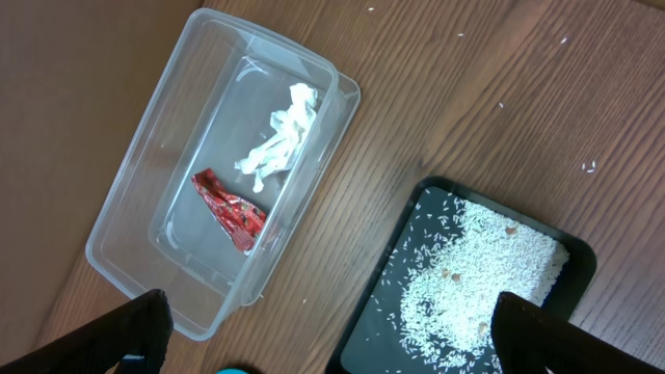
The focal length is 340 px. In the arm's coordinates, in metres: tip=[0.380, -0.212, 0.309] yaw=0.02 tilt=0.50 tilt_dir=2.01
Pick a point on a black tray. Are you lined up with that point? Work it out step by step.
Black tray: pixel (578, 270)
Where the gripper would land: (388, 220)
Gap right in the picture ≈ 0.195 m
Gap up in the picture ≈ -0.046 m
Picture right, in the arm's axes = (cos(yaw), sin(yaw)) = (cos(0.02), sin(0.02)) = (1.000, 0.020)
Picture up, in the arm's axes = (-sin(yaw), cos(yaw)) = (-0.020, 1.000)
Move = gap right × picture right + gap up × picture up = 0.195 × (1.000, 0.020) + (-0.046) × (-0.020, 1.000) = (0.196, -0.042) m
Target = tip + move = (0.380, -0.212) + (0.196, -0.042) = (0.576, -0.254) m
Distance to move = √(0.196² + (-0.042)²) = 0.200 m
Lined up (within 0.02 m)? 0.200 ≥ 0.02, so no
